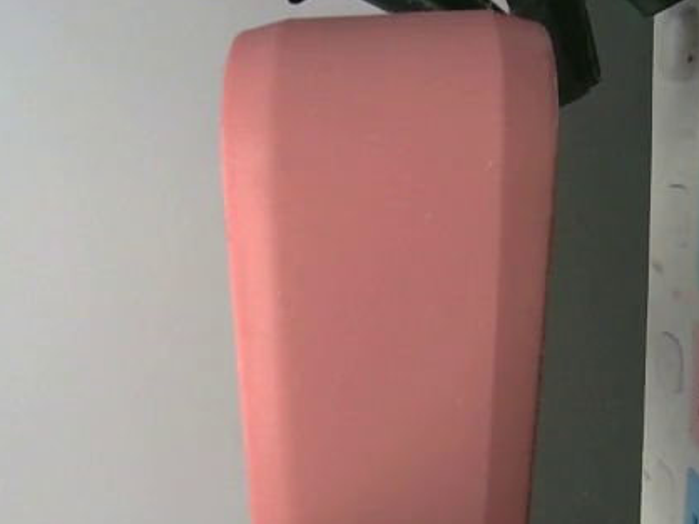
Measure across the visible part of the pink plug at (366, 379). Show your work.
True span ≈ 3.3 cm
Endpoints: (239, 379), (539, 379)
Apparent span = 539 − 239 = 300 px
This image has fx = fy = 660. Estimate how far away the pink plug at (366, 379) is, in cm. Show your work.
Depth = focal length × true span / apparent span = 660 × 3.3 / 300 = 7.3 cm
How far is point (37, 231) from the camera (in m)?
0.552
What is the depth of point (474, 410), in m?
0.070
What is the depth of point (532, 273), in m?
0.067
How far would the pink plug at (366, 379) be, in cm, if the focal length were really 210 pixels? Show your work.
Depth = focal length × true span / apparent span = 210 × 3.3 / 300 = 2.3 cm
